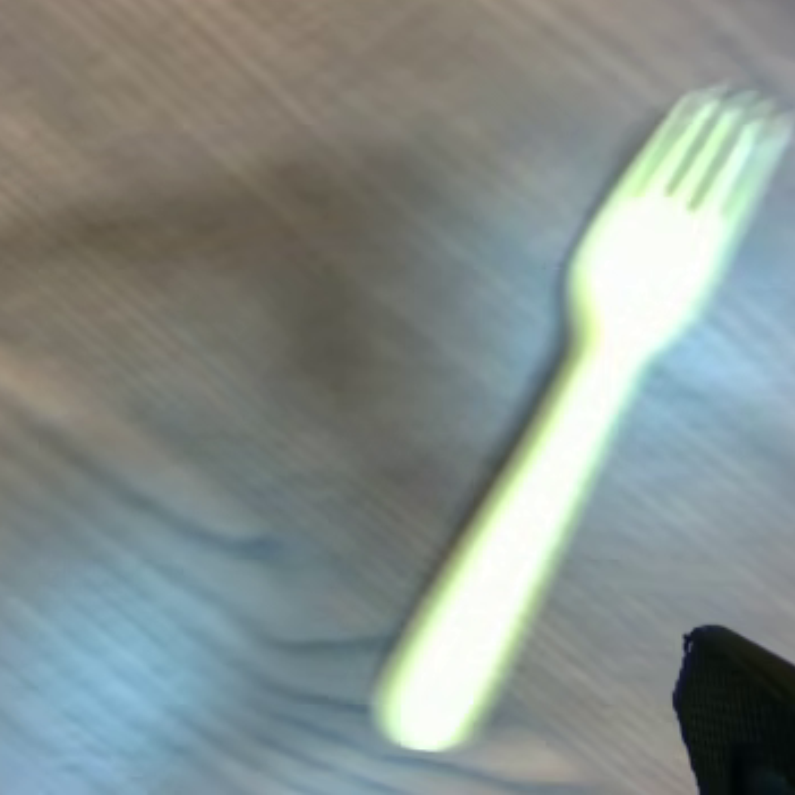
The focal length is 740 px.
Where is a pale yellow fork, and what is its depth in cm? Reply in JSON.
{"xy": [662, 236], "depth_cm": 15.9}
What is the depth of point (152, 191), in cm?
17.1
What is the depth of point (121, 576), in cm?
18.1
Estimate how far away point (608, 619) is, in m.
0.168
